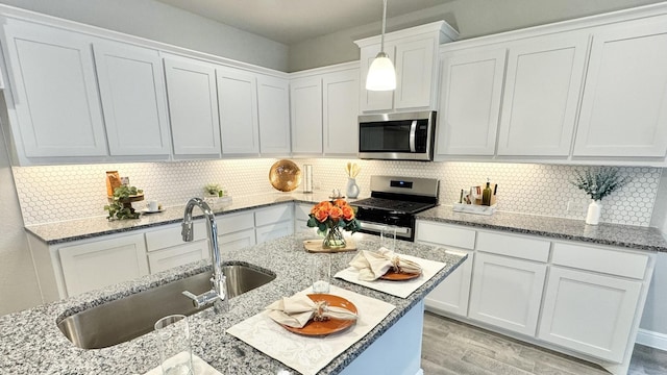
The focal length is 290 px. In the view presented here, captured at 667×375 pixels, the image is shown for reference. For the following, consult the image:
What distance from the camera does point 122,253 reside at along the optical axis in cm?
216

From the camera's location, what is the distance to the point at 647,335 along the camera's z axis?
225 centimetres

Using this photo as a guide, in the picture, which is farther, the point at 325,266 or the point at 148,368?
the point at 325,266

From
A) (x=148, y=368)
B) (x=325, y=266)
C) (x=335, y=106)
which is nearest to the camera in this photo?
(x=148, y=368)

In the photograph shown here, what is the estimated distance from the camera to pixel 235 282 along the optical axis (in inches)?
58.4

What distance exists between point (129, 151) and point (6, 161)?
0.78 meters

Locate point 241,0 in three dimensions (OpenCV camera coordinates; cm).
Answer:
(-85, -172, 264)

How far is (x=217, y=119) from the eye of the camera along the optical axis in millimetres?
2918

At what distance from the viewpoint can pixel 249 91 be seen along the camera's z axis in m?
3.16

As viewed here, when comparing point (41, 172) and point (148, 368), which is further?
point (41, 172)

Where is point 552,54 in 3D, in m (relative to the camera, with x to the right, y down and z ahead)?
(1.60, -0.97, 2.09)

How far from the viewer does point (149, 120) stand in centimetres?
244

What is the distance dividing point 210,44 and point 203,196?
1.65 metres

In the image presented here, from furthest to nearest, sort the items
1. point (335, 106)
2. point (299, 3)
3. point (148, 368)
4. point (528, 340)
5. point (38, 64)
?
1. point (335, 106)
2. point (299, 3)
3. point (528, 340)
4. point (38, 64)
5. point (148, 368)

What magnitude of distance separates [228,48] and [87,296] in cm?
294

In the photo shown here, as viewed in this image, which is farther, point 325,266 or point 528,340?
point 528,340

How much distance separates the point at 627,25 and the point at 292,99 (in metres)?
2.97

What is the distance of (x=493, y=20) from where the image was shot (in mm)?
2539

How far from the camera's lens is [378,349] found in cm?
125

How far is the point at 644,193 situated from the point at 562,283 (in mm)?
953

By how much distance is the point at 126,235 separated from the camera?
217 cm

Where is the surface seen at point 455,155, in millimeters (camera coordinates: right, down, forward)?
(1099, -285, 2574)

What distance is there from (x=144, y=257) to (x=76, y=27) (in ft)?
5.68
